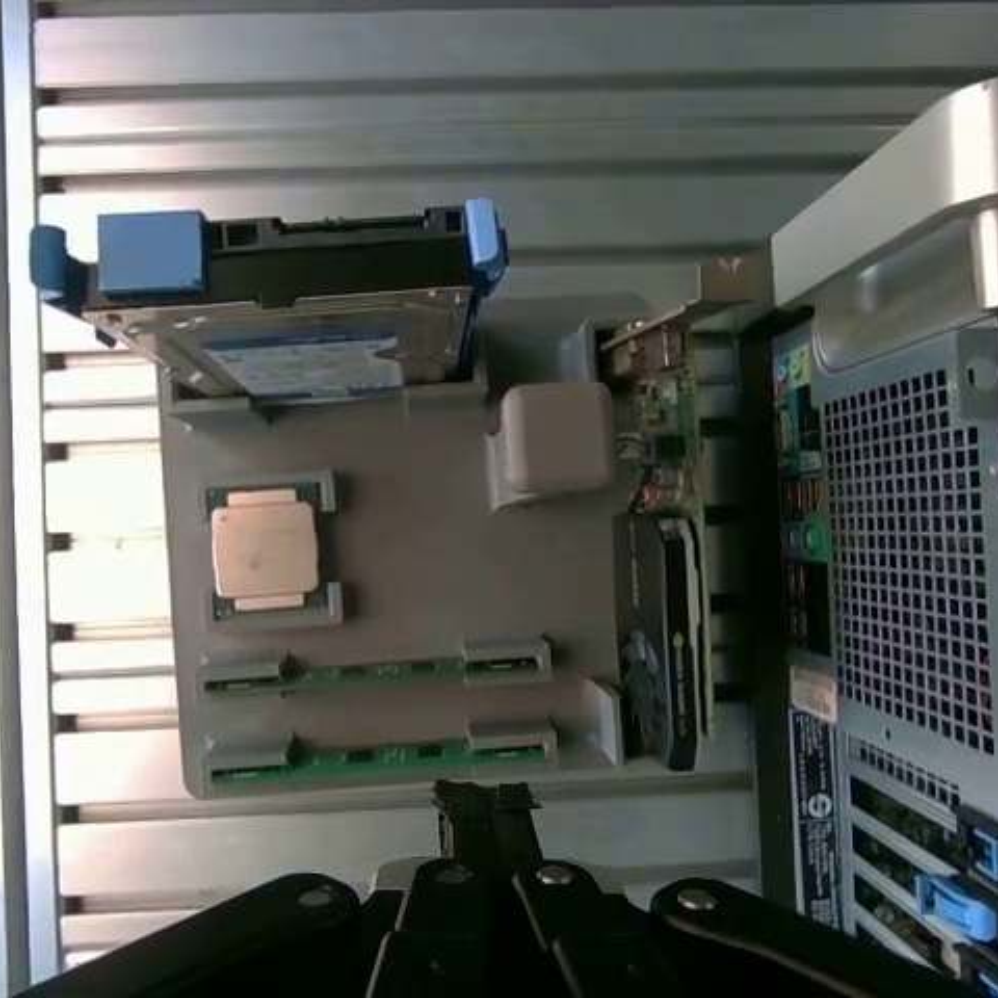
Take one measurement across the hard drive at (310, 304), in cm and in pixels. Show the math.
Physical span ~ 10.6 cm
Edges: (73, 313), (480, 298)
Span in the image = sqrt((480 - 73)**2 + (313 - 298)**2) = 407 px
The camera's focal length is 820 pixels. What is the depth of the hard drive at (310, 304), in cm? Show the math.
Distance = focal length * physical span / span in the image = 820 * 10.6 / 407 = 21.4 cm
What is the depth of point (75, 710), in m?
0.359
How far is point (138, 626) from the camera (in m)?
0.360
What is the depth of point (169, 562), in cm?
35.5
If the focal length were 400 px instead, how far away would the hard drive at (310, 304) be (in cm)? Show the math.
Distance = focal length * physical span / span in the image = 400 * 10.6 / 407 = 10.4 cm
